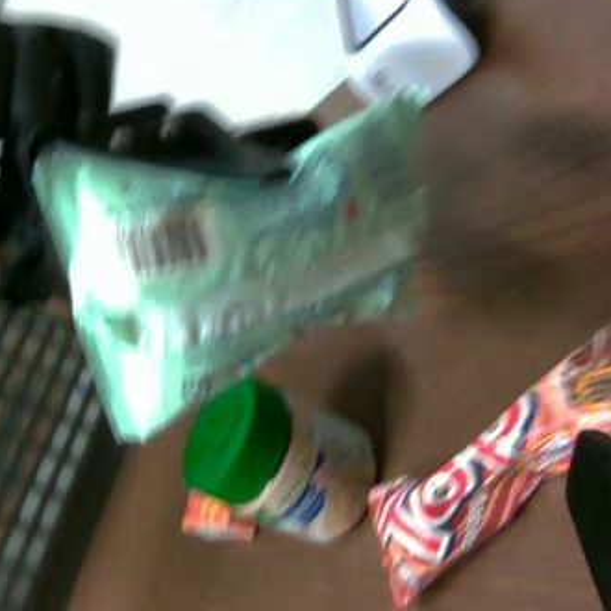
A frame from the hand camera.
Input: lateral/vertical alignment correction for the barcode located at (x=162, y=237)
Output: Shift it 23 millimetres left and 16 millimetres up.
